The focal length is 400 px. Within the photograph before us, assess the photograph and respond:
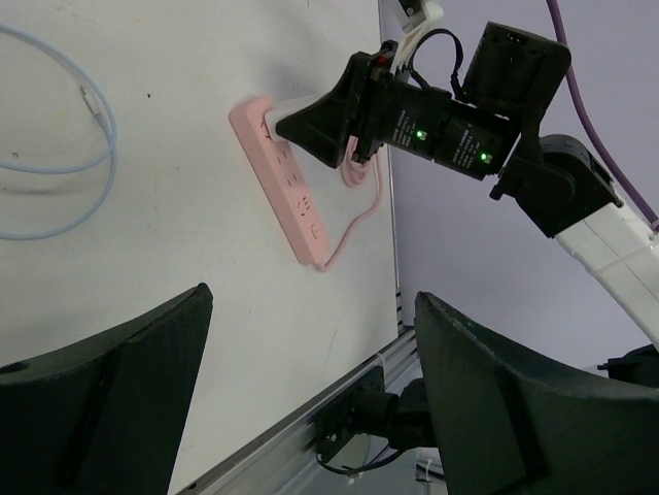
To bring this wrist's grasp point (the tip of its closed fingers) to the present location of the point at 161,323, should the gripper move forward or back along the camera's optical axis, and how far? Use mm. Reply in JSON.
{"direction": "back", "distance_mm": 43}

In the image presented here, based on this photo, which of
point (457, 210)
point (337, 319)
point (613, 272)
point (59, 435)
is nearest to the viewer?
point (59, 435)

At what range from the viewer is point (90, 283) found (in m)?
0.290

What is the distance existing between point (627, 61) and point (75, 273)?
2.596ft

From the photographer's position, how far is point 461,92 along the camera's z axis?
1.107ft

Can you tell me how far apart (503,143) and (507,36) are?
8.3 cm

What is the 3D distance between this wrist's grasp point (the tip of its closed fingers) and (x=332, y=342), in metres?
0.440

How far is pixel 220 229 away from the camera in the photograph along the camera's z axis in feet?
1.309

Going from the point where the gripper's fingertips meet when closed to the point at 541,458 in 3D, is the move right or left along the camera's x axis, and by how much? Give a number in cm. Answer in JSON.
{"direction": "right", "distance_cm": 3.9}

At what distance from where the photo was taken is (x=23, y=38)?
10.13 inches

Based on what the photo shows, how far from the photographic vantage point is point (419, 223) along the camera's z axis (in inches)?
32.64

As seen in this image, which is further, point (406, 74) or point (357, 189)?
point (357, 189)

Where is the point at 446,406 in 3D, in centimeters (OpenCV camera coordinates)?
(3.2, 4.2, 10.9)

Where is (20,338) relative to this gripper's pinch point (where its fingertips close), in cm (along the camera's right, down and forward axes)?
(-18.9, 3.8, 10.3)

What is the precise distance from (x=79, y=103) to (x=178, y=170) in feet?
0.300

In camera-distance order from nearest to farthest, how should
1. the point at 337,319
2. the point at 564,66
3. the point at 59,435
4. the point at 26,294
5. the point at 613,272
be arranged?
the point at 59,435
the point at 26,294
the point at 564,66
the point at 613,272
the point at 337,319

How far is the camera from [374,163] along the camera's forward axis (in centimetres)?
70.0

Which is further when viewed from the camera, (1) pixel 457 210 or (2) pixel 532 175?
(1) pixel 457 210

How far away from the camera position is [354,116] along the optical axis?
1.140ft

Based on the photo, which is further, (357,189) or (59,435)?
(357,189)

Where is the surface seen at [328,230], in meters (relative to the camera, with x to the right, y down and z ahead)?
(0.001, -0.028, 0.571)

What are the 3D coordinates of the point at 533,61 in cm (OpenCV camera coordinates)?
(15.7, -14.4, 30.4)

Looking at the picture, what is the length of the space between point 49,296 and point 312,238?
0.281 metres

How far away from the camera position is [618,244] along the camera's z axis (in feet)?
1.069

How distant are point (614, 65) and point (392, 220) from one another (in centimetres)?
42.8

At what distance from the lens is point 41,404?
63 millimetres

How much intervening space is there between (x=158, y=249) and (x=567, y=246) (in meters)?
0.349
